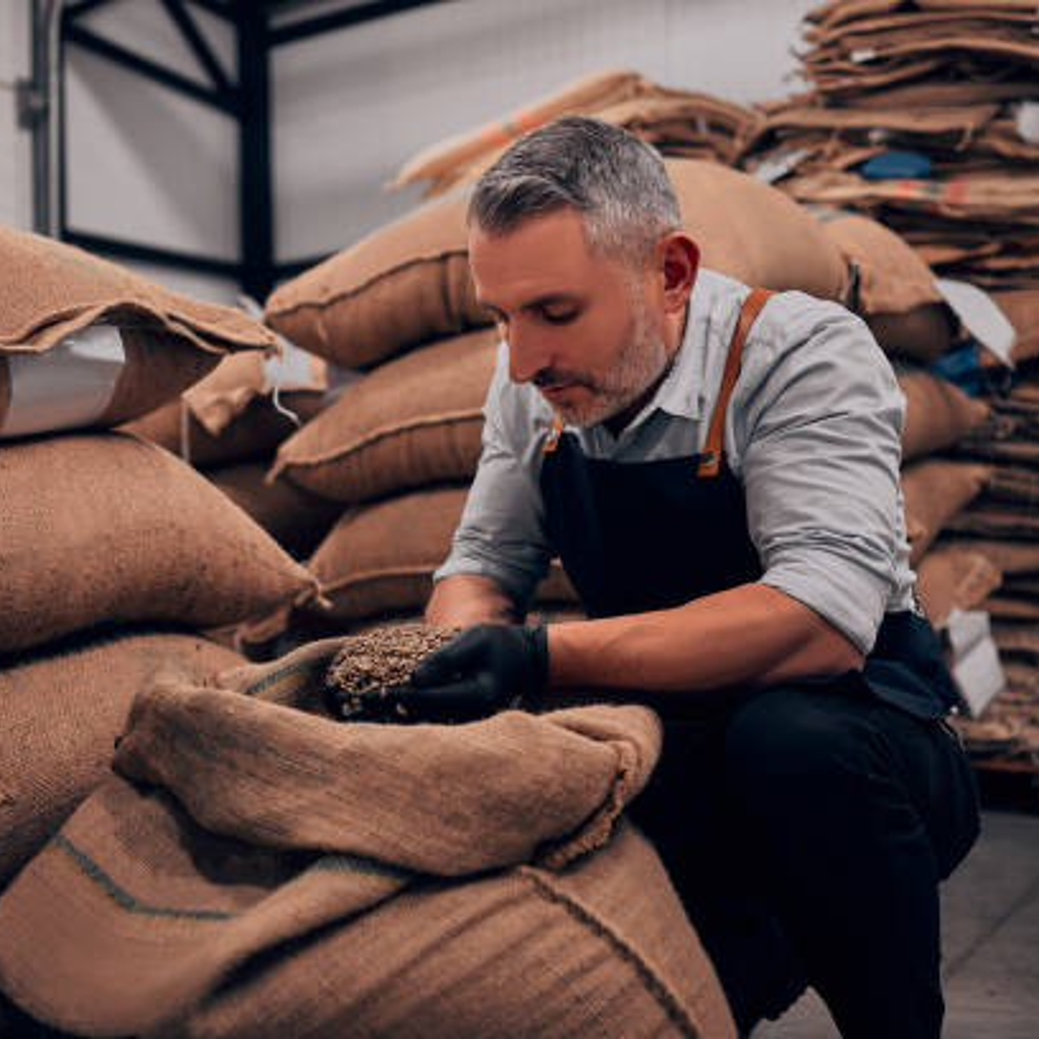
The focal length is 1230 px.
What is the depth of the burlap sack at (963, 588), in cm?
266.0
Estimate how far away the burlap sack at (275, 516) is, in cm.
281.1
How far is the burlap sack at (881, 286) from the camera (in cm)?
251.0
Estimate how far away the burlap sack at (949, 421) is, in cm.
260.2
